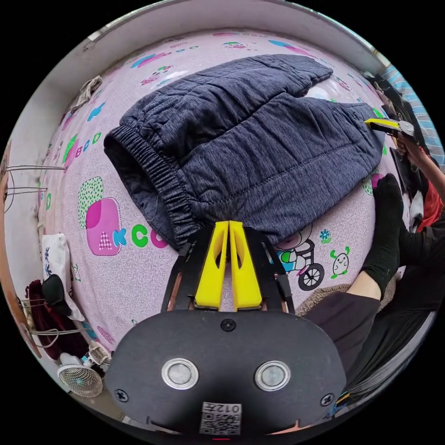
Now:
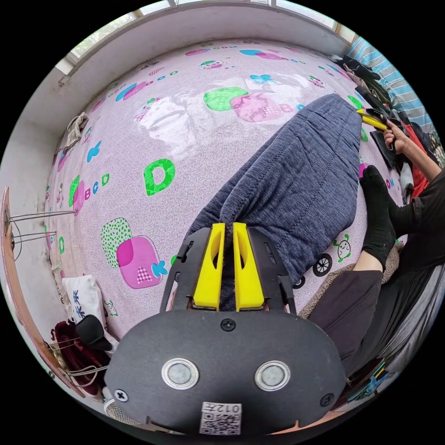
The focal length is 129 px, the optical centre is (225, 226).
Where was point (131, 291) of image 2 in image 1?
[92, 257]
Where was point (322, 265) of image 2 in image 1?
[311, 277]
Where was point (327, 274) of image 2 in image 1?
[314, 290]
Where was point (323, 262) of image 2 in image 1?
[313, 274]
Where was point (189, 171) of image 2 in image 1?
hidden
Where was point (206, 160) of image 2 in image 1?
hidden
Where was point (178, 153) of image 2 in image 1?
hidden
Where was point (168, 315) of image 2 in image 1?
on the gripper
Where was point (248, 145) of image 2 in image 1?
hidden
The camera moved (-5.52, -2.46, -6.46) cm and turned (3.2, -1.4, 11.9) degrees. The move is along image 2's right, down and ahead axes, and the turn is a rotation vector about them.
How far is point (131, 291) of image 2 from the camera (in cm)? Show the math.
In image 1: (92, 257)
Lens distortion: too large to triangulate
Depth ≈ 31.8 cm
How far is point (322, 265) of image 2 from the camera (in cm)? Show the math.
In image 1: (311, 277)
Lens distortion: too large to triangulate
Depth ≈ 28.3 cm
